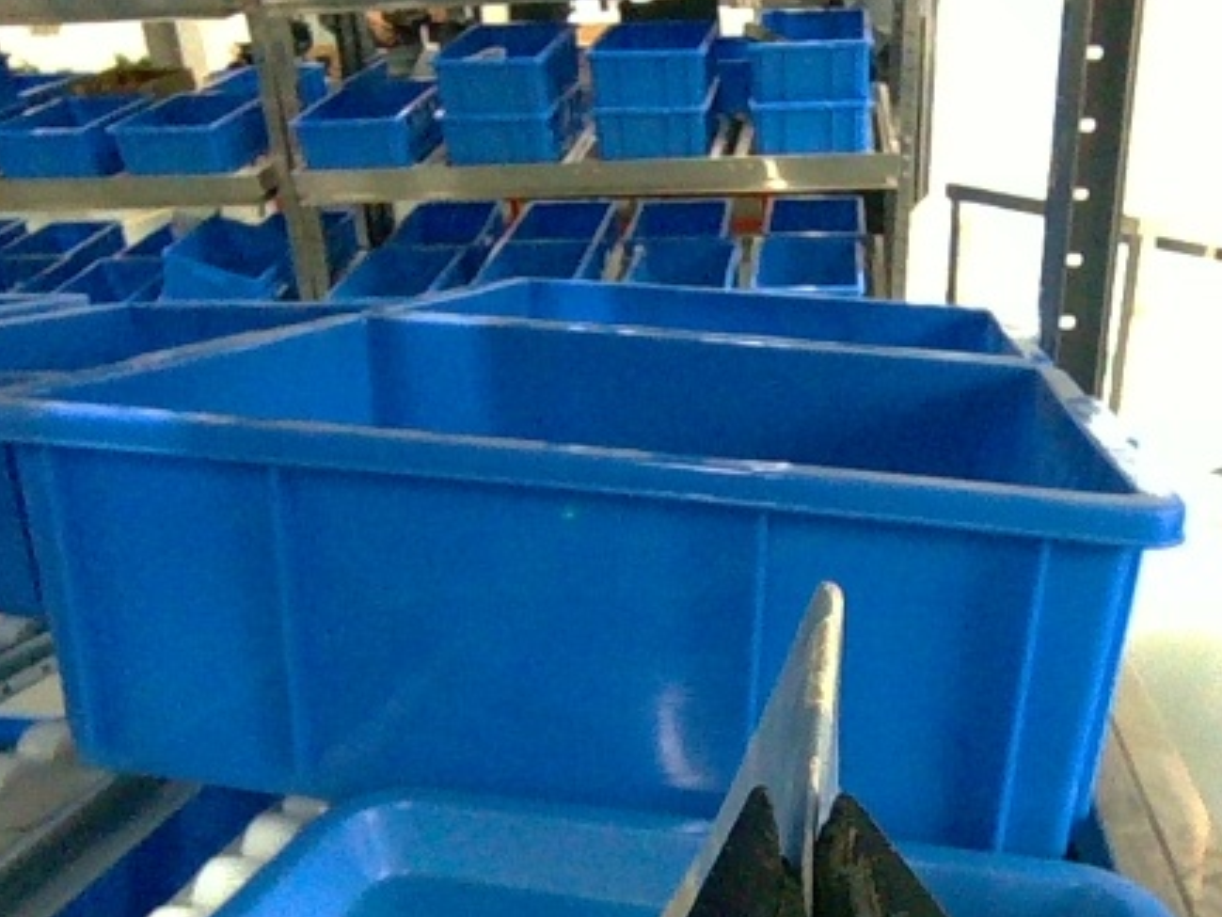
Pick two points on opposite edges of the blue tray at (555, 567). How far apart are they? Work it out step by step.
True span: about 43.5 cm
Opposite edges: (34, 525), (1128, 615)
Apparent span = sqrt((1128 - 34)^2 + (615 - 525)^2) = 1098 px
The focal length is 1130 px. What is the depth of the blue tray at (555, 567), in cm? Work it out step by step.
Depth = focal length * true span / apparent span = 1130 * 43.5 / 1098 = 44.8 cm
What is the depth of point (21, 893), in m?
0.483
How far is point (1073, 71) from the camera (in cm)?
84.1
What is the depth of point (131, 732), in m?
0.491
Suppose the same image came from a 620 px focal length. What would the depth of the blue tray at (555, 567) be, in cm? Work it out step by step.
Depth = focal length * true span / apparent span = 620 * 43.5 / 1098 = 24.6 cm
